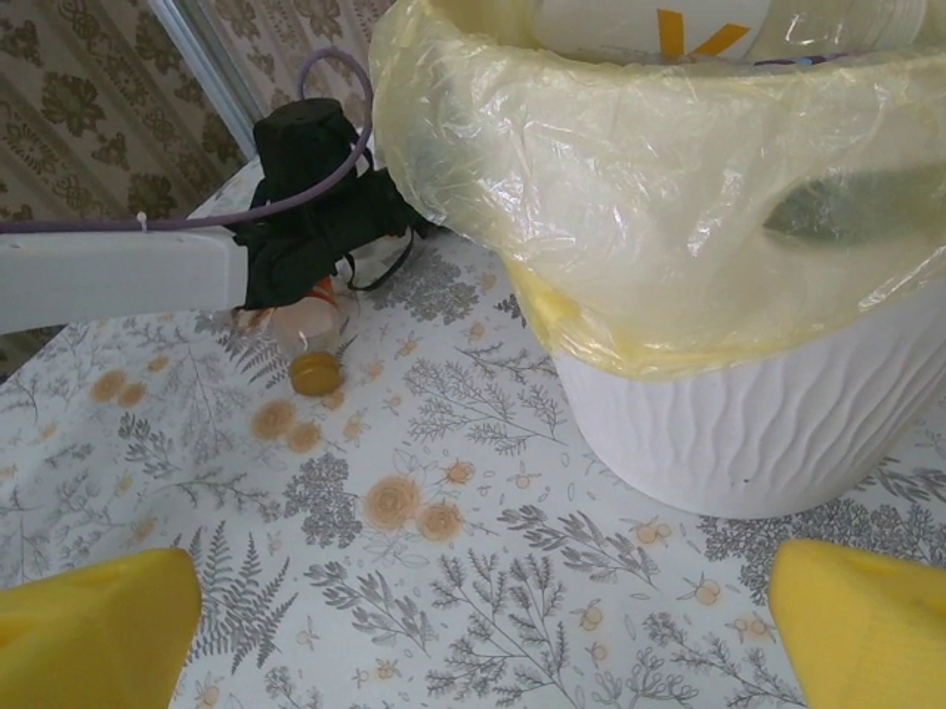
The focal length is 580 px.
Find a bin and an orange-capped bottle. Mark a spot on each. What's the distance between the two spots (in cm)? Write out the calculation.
Bin: at (739, 412), depth ~ 24.5 cm
Orange-capped bottle: at (314, 355), depth ~ 47.2 cm
Gap in the image plane ~ 24.7 cm
Depth gap = 47.2 - 24.5 = 22.7 cm
Straight-line distance = sqrt(gap in the image plane**2 + depth gap**2) = sqrt(24.7**2 + 22.7**2) = 33.5 cm
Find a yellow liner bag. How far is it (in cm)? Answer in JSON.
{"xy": [621, 192], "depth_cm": 14.8}
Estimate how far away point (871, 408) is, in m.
0.24
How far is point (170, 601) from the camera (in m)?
0.09
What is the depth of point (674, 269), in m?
0.16
